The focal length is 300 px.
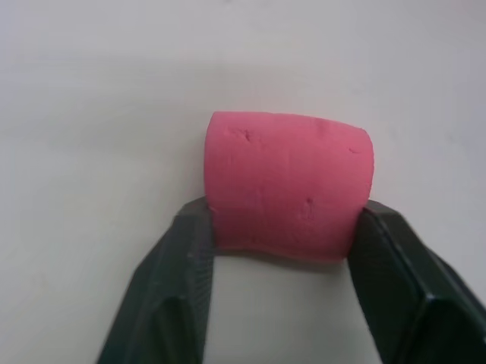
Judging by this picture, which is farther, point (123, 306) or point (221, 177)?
point (221, 177)

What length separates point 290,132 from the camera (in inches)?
3.40

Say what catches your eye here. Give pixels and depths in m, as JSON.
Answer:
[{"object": "small pink cylinder", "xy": [288, 183], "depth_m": 0.081}]

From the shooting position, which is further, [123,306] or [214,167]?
[214,167]

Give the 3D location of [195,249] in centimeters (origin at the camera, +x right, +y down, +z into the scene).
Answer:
(-1.0, 1.5, 6.8)

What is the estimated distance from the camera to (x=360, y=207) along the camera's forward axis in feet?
0.268

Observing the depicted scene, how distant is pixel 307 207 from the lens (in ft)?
0.267

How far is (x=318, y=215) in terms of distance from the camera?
0.082 m

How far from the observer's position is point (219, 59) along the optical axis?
129 mm

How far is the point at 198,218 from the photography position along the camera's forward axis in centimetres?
7.7

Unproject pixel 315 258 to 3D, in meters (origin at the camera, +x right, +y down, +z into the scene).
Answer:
(0.022, 0.023, 0.088)

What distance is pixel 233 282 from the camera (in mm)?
91

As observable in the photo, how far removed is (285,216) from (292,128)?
1.01 inches

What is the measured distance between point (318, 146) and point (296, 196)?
1.5 cm

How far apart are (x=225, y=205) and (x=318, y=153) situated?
0.029 meters

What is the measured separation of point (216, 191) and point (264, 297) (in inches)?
1.38

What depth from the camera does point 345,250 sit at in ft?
0.282
